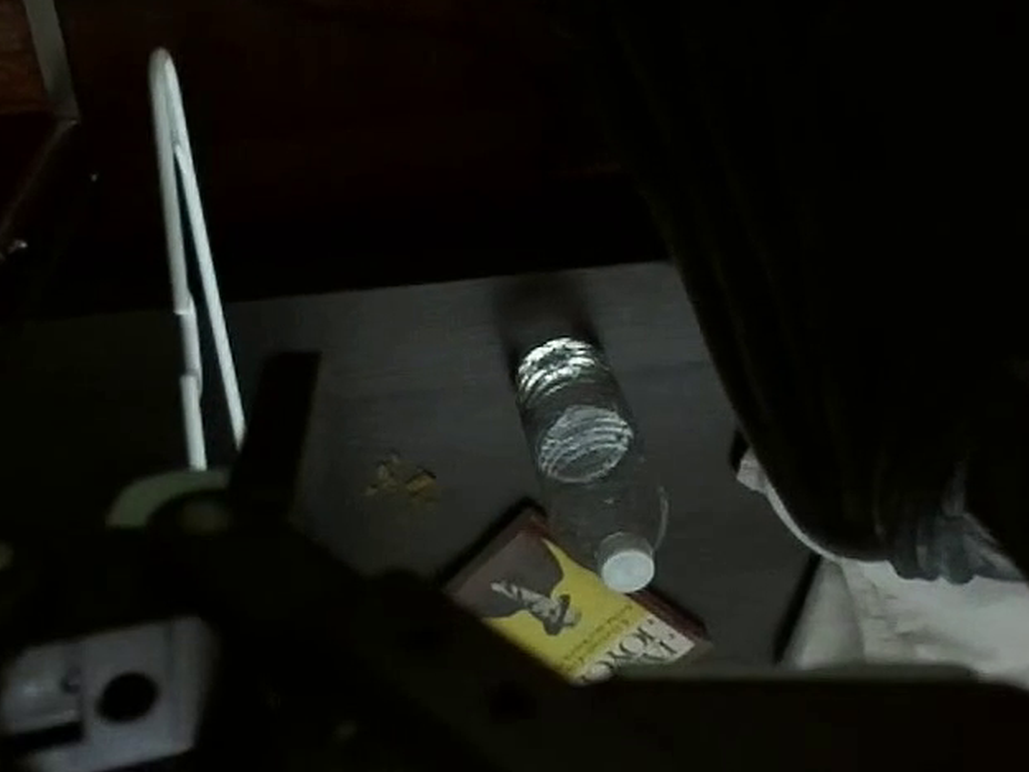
The bottle — how wide is it in reality? -> 6.4 centimetres or so.
What is the distance between the camera and the bottle? -> Looks like 68.7 centimetres.
